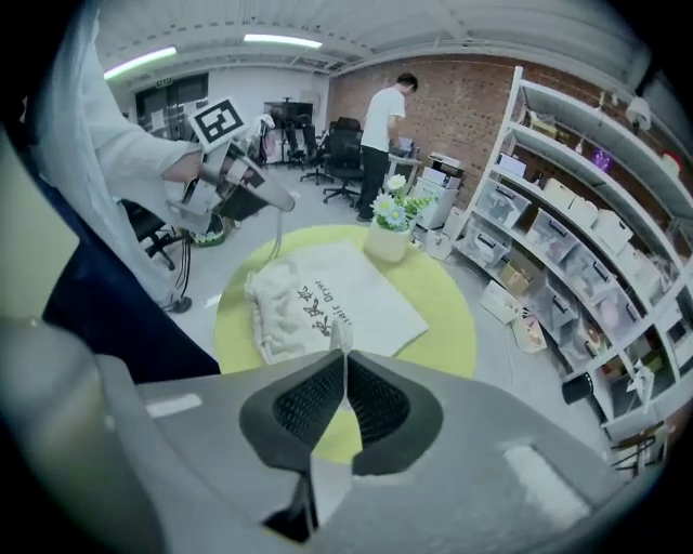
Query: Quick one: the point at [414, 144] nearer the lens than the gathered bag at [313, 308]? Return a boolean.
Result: False
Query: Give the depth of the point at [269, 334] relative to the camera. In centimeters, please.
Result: 21.0
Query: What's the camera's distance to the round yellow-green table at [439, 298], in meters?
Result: 0.314
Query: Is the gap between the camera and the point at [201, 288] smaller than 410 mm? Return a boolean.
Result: False
